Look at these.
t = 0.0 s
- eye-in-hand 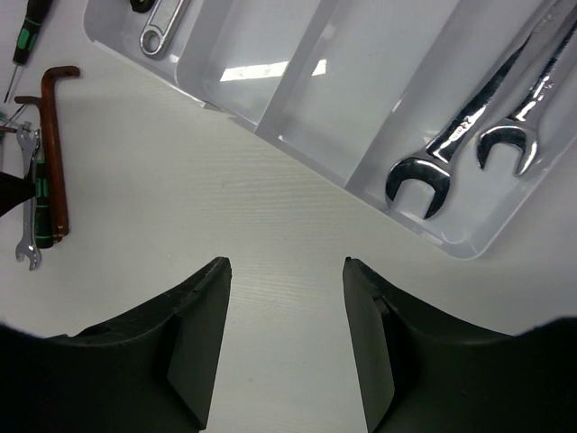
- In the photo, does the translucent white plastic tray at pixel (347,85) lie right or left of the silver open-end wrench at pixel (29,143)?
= right
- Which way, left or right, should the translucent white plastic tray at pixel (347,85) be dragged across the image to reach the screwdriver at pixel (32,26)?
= left
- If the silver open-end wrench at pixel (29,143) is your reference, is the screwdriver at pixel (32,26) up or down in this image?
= up
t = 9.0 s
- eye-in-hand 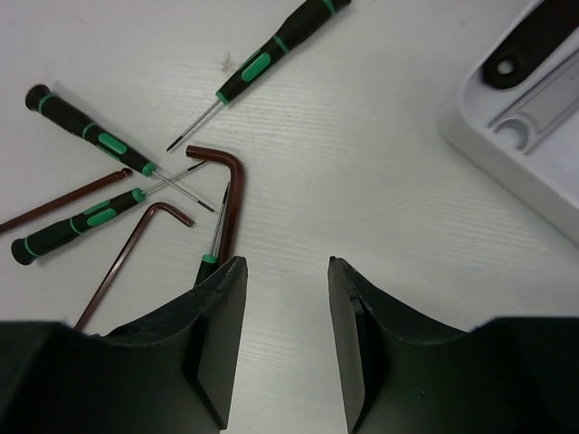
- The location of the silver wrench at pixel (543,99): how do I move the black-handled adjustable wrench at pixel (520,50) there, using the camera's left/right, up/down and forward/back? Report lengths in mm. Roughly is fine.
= 12 to the right, 28 down, 0 back
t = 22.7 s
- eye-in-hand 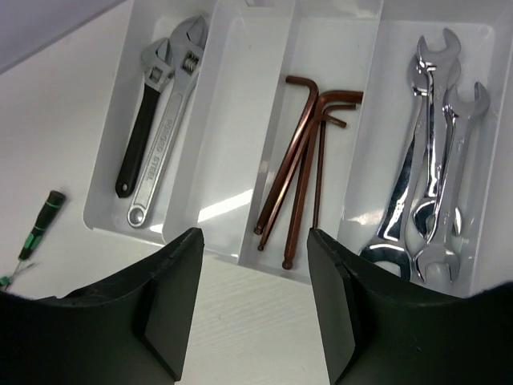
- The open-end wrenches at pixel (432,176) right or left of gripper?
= right
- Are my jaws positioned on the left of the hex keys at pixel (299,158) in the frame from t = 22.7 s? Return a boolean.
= True
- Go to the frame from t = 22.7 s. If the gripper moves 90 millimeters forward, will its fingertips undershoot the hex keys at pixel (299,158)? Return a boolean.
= True
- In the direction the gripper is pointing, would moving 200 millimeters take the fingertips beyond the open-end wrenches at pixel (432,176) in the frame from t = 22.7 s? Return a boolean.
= True
